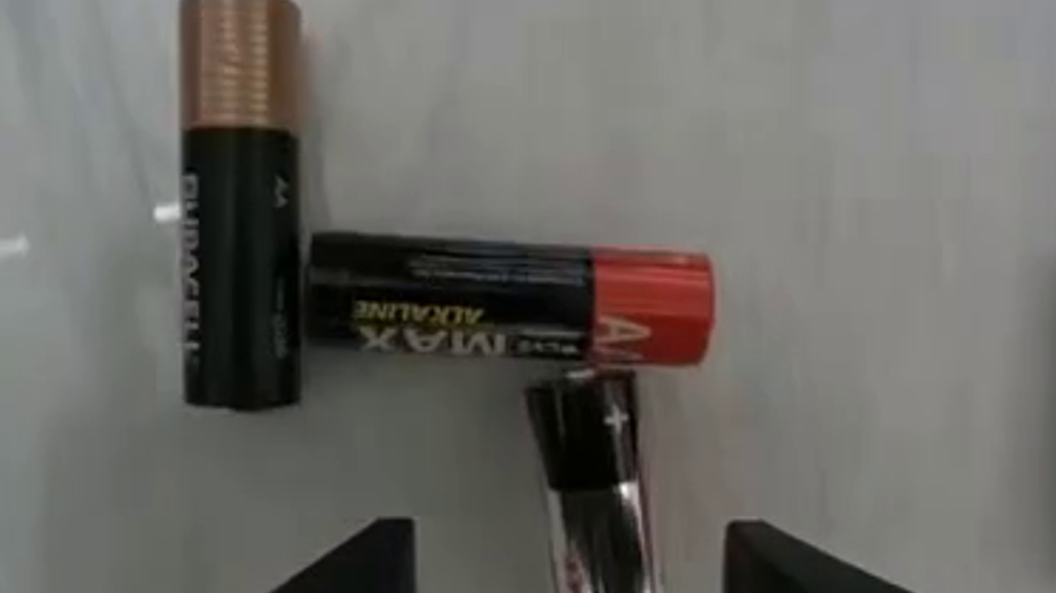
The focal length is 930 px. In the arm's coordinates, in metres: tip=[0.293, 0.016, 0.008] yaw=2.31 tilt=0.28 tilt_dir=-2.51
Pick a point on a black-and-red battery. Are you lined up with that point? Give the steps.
Black-and-red battery: pixel (515, 302)
Going straight down, the gripper lands at: (564, 544)
Gap right in the picture ≈ -0.006 m
Gap up in the picture ≈ 0.029 m
Picture right, in the arm's axes = (cos(yaw), sin(yaw)) = (cos(2.31), sin(2.31)) = (-0.674, 0.739)
Picture up, in the arm's axes = (-sin(yaw), cos(yaw)) = (-0.739, -0.674)
Move = gap right × picture right + gap up × picture up = -0.006 × (-0.674, 0.739) + 0.029 × (-0.739, -0.674) = (-0.017, -0.024) m
Goal = tip + move = (0.293, 0.016) + (-0.017, -0.024) = (0.276, -0.008) m
Distance to move = √((-0.017)² + (-0.024)²) = 0.029 m
Lined up (within 0.02 m)? 0.029 ≥ 0.02, so no
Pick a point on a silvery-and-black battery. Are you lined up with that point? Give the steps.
Silvery-and-black battery: pixel (600, 588)
Going straight down, the gripper lands at: (564, 544)
Gap right in the picture ≈ 0.005 m
Gap up in the picture ≈ -0.006 m
Picture right, in the arm's axes = (cos(yaw), sin(yaw)) = (cos(2.31), sin(2.31)) = (-0.674, 0.739)
Picture up, in the arm's axes = (-sin(yaw), cos(yaw)) = (-0.739, -0.674)
Move = gap right × picture right + gap up × picture up = 0.005 × (-0.674, 0.739) + (-0.006) × (-0.739, -0.674) = (0.001, 0.008) m
Goal = tip + move = (0.293, 0.016) + (0.001, 0.008) = (0.294, 0.024) m
Distance to move = √(0.001² + 0.008²) = 0.008 m
Lined up (within 0.02 m)? 0.008 < 0.02, so yes
